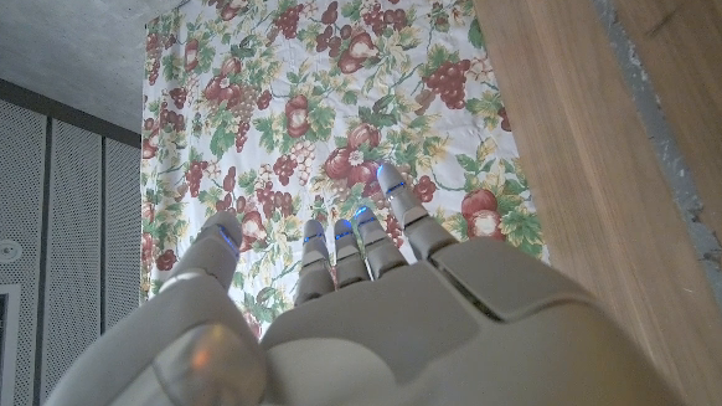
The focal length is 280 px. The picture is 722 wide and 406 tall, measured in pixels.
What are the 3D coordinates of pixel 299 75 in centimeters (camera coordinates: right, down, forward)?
(-14.1, -26.5, 63.1)

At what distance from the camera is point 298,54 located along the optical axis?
64.6 cm

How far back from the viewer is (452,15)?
557 mm

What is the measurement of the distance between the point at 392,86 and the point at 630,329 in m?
0.470

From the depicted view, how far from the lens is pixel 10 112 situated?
3.145 feet

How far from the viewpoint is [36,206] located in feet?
3.165

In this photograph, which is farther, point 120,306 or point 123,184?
point 123,184

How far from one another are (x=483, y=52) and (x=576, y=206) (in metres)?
0.320

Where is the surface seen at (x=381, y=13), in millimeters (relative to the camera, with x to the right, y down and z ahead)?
(41, -367, 604)

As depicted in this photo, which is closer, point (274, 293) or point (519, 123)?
point (519, 123)

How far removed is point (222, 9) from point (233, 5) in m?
0.037

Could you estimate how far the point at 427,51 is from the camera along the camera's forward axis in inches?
21.89

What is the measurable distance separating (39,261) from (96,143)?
0.533m

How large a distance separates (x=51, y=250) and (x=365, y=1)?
1.363m

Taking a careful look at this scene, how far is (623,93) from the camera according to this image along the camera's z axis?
9.07 inches

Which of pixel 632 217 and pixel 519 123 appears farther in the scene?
pixel 519 123

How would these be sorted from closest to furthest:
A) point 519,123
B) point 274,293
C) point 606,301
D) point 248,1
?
point 606,301 < point 519,123 < point 274,293 < point 248,1

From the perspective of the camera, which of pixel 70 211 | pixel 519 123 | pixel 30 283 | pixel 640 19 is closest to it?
pixel 640 19

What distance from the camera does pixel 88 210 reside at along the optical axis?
1.123 metres

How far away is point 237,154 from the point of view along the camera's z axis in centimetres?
63.2

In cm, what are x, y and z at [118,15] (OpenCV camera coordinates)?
(-77.6, -54.9, 85.5)

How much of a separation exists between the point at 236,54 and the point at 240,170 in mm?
300

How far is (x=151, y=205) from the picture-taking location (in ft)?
2.175
